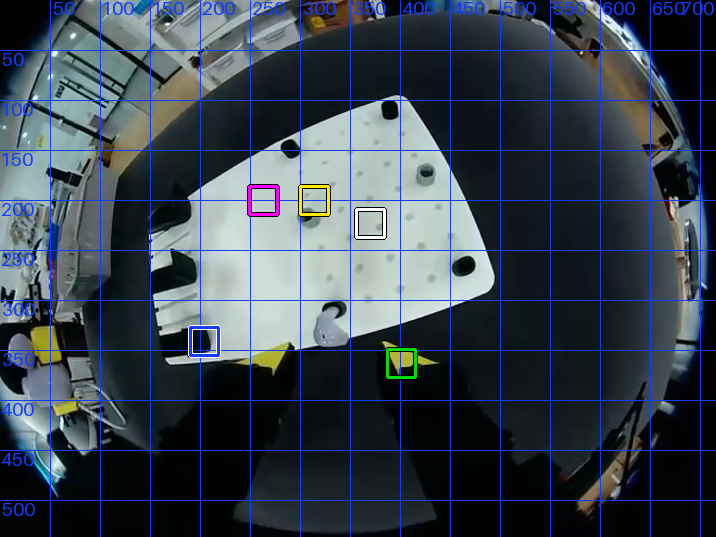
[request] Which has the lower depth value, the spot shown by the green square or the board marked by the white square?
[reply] spot shown by the green square
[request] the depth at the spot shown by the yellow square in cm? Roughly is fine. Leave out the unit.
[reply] 16
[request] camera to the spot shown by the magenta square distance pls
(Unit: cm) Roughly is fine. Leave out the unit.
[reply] 17
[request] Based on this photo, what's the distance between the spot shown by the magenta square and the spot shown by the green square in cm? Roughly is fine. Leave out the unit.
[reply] 15
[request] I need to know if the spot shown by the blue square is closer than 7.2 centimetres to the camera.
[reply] no
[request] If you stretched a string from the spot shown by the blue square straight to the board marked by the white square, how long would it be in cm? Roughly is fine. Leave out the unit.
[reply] 15
